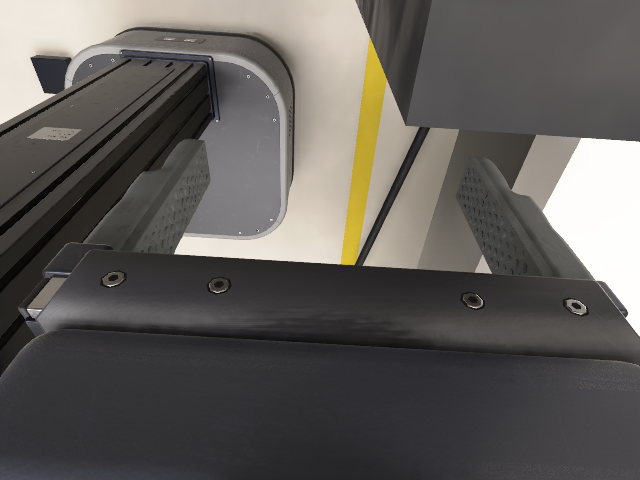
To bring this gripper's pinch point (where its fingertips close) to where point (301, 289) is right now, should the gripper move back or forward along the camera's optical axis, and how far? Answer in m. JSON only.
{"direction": "back", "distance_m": 0.088}

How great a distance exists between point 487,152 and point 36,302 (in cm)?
35.5

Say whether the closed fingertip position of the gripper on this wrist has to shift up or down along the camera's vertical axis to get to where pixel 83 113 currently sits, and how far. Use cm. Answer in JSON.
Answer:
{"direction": "up", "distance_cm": 13.6}

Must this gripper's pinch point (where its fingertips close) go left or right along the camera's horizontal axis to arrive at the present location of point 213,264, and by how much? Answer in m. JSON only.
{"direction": "left", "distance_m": 0.029}

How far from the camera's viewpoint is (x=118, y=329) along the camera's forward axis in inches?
2.56

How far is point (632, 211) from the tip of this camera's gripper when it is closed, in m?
0.19

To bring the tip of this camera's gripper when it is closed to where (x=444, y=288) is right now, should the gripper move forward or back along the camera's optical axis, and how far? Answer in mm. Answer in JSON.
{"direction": "back", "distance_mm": 85}

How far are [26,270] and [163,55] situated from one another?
1.885ft

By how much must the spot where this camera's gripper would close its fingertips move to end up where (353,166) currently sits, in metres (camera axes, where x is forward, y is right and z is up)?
(0.980, 0.097, 0.197)

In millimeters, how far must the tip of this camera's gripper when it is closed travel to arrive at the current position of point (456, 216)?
287

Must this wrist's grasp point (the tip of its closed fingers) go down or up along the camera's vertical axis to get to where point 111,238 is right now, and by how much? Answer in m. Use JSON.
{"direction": "down", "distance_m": 0.031}

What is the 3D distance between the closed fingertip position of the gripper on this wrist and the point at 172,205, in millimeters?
71

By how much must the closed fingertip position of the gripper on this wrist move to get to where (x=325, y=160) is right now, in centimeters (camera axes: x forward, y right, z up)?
(97.3, 1.0, 21.5)

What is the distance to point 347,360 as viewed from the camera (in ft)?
0.20

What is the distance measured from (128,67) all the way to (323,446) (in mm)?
776

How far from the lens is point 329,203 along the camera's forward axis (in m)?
1.23

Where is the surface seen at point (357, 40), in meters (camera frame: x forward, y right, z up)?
(0.924, 0.094, 0.502)

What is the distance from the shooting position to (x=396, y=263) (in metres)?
1.39

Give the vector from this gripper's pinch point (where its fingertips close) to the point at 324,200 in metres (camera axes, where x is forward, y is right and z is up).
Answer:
(1.065, 0.008, 0.101)

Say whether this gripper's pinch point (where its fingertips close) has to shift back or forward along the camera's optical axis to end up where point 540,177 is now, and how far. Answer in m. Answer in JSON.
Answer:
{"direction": "forward", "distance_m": 0.065}
